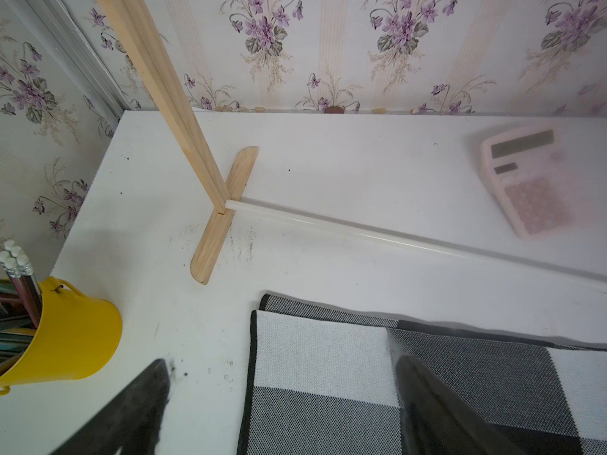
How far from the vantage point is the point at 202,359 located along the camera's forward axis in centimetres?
31.0

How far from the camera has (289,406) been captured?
0.929ft

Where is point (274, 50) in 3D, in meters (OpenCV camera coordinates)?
(-0.051, -0.279, 0.423)

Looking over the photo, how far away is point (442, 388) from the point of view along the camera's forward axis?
80 millimetres

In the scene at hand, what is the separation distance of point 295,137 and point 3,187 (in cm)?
44.6

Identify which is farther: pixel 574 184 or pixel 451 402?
pixel 574 184

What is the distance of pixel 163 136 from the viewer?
1.507 ft

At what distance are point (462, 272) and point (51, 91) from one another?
2.244 ft

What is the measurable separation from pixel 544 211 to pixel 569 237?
45 millimetres

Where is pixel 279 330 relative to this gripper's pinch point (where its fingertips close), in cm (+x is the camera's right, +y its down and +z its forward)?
(-2.4, 6.9, 21.8)

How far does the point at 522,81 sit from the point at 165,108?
0.554m

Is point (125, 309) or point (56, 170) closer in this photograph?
point (125, 309)

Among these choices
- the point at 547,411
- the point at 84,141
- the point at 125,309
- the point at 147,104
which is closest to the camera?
the point at 547,411

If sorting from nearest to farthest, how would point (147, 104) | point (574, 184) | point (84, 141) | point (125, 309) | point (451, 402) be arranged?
point (451, 402)
point (125, 309)
point (574, 184)
point (84, 141)
point (147, 104)

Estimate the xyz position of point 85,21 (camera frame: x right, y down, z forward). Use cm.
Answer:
(-36.4, -32.3, 39.3)

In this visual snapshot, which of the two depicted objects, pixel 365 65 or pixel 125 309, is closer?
pixel 125 309

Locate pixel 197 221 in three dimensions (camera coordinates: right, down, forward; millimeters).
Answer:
(-168, -9, 388)

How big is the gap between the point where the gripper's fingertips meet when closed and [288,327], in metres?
0.230

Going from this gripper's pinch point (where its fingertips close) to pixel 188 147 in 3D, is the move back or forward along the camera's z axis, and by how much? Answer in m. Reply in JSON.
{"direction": "forward", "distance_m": 0.160}

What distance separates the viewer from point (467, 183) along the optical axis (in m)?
0.410

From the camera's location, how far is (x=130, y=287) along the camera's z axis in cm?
34.6

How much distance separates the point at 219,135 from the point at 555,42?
1.767 ft

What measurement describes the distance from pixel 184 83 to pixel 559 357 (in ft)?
2.199

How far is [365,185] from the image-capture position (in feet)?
1.350

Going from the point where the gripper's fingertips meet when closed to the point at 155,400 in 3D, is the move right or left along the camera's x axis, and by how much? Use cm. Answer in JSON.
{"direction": "left", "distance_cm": 4.2}

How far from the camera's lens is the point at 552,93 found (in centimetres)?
46.6

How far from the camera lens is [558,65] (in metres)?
0.430
